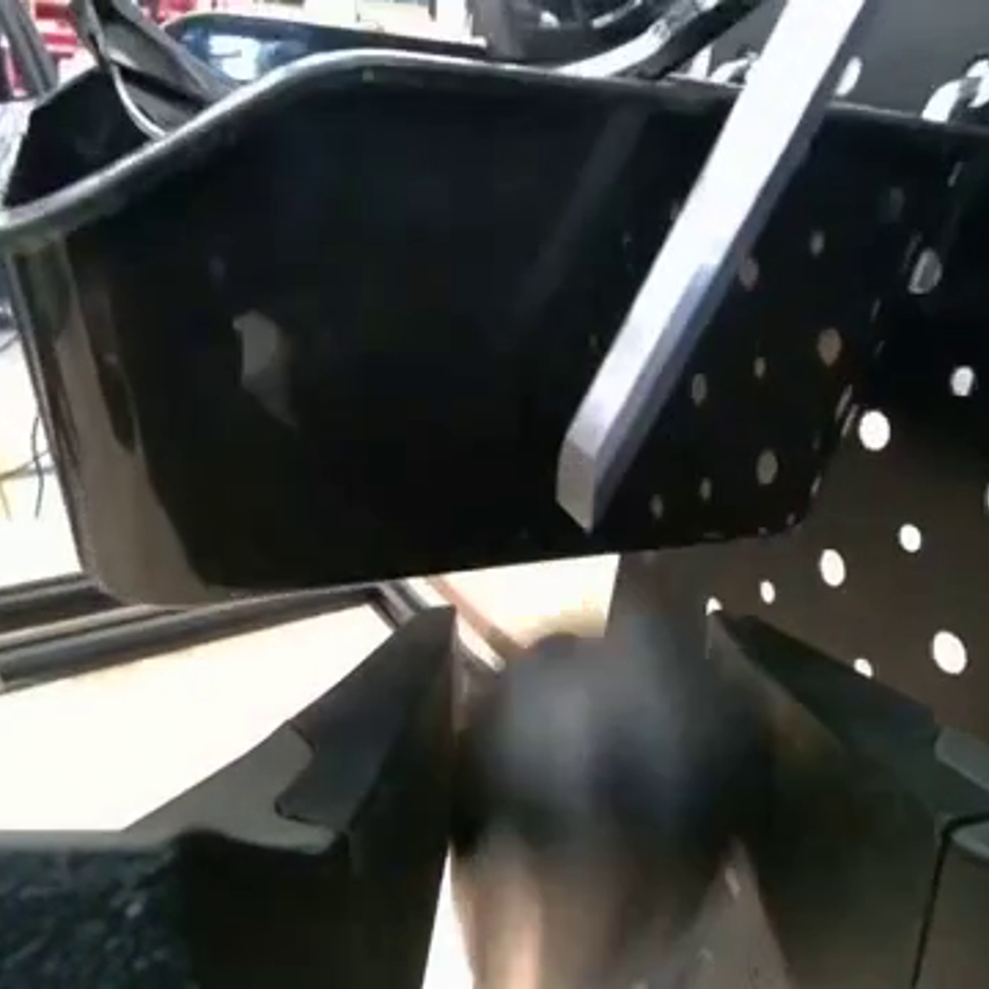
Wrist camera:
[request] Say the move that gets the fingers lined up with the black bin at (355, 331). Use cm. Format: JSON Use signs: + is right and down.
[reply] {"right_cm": -2.4, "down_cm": -4.2}
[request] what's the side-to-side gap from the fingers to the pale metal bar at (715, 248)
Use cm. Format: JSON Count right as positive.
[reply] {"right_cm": 0.8}
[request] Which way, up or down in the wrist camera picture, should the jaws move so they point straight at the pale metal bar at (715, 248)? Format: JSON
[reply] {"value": "up"}
